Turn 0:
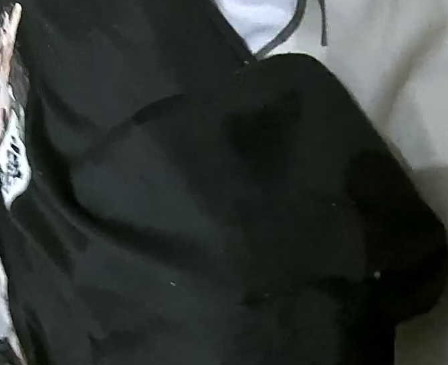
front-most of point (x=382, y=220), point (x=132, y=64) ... point (x=382, y=220)
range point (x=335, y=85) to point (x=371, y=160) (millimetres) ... 26
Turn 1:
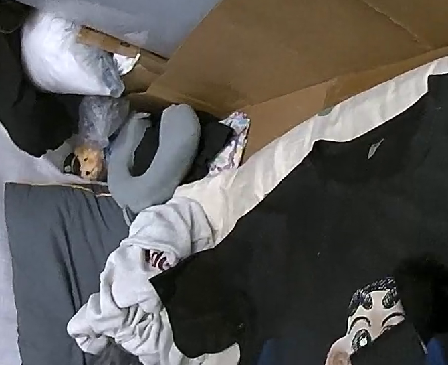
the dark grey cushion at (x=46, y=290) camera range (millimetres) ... 965
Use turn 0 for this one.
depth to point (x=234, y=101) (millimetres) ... 141
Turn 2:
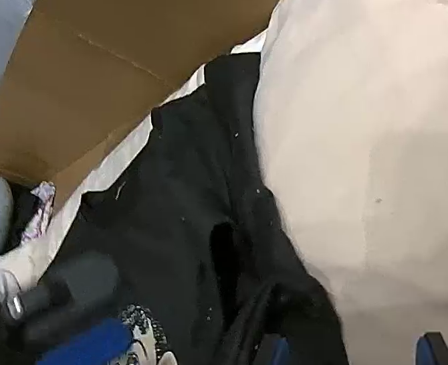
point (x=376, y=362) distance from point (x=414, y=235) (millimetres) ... 51
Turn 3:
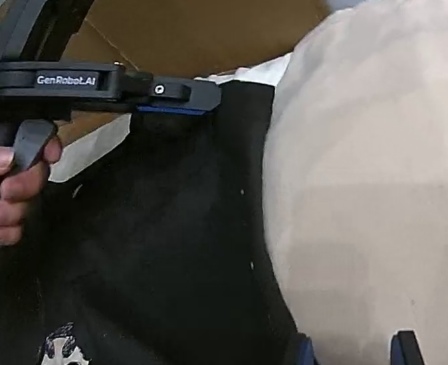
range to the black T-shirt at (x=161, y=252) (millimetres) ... 279
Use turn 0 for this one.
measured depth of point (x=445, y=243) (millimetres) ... 100
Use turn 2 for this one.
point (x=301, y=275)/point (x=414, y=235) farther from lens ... point (x=301, y=275)
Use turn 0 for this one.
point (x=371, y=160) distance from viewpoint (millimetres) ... 113
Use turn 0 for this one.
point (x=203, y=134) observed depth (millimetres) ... 148
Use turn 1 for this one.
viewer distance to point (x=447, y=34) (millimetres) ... 326
